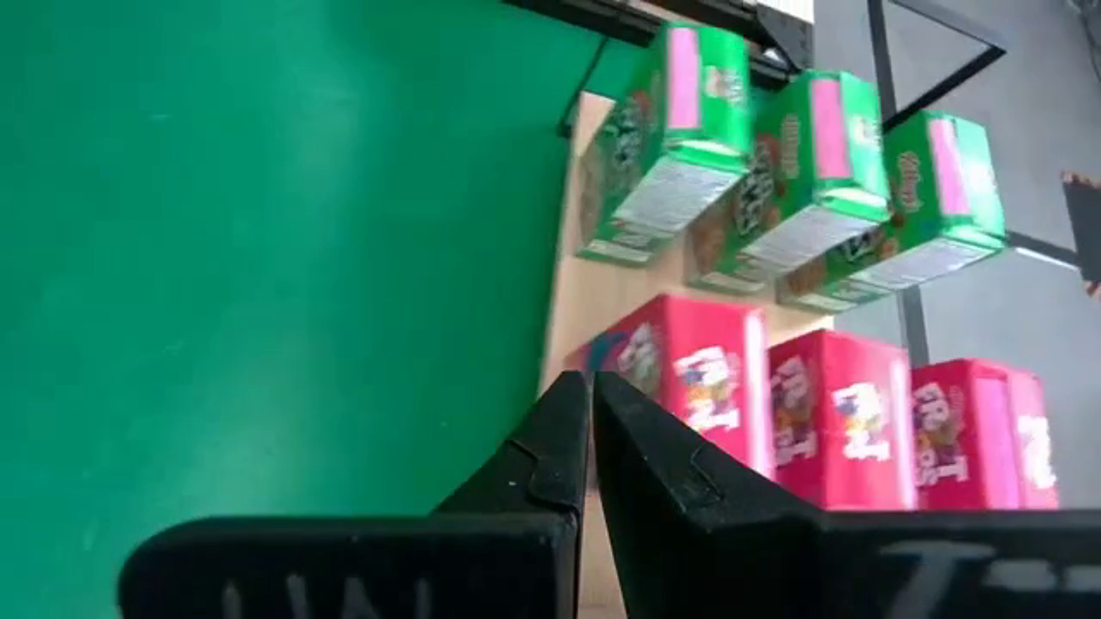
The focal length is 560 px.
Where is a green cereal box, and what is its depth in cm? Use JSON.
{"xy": [666, 153], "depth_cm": 22.7}
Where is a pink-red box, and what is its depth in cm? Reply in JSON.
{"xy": [685, 346], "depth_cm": 19.7}
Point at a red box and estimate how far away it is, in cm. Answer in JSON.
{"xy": [843, 423], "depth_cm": 20.8}
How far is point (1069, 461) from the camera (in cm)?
155.6
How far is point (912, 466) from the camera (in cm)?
21.0
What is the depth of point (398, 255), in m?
0.35
